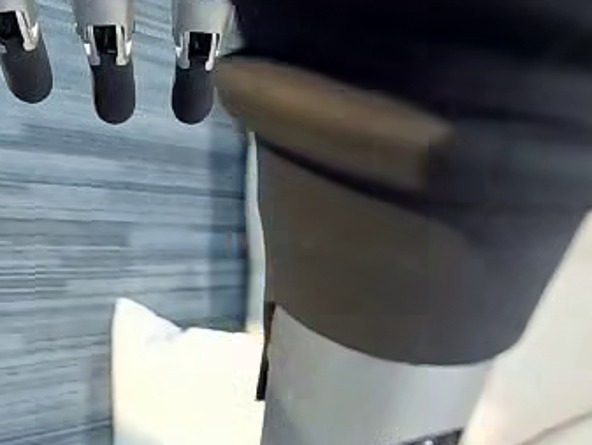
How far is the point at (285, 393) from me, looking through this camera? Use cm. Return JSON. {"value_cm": 7.9}
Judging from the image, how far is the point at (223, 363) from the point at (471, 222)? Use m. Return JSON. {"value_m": 0.593}
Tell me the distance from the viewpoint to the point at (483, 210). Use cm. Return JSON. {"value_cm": 6.8}
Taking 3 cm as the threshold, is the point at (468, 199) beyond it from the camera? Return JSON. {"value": true}
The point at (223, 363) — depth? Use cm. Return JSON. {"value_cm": 62.8}
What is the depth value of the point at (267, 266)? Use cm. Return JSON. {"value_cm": 7.7}
